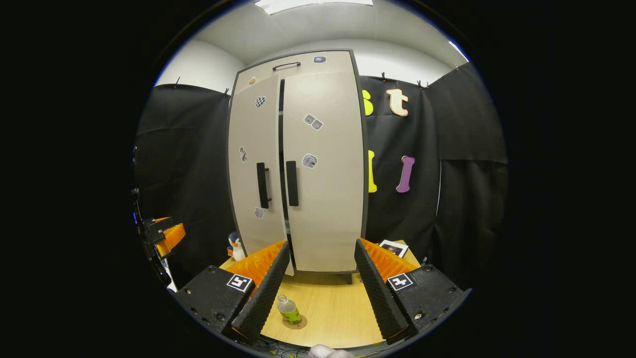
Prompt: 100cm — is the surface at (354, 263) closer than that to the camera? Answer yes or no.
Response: Yes

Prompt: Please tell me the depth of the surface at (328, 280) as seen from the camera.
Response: ~60.2cm

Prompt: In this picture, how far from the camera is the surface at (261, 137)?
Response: ~44.1cm

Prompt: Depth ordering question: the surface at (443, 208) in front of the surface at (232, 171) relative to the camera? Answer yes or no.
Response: No

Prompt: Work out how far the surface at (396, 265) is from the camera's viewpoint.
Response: ~9.0cm

